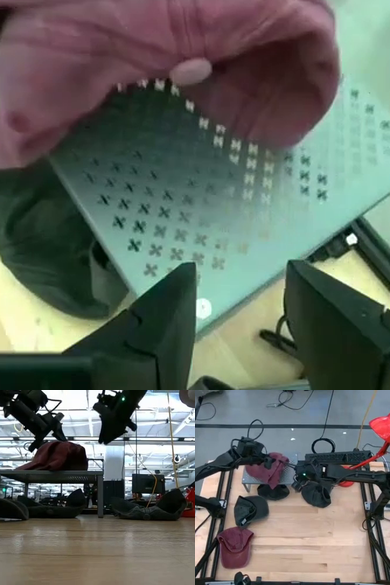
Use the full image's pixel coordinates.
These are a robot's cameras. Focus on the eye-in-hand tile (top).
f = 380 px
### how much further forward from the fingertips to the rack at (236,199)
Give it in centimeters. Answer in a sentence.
Only counting the approach direction, the rack at (236,199) is forward of the fingertip plane by 11.3 centimeters.

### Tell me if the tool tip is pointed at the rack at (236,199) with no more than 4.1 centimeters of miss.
Yes.

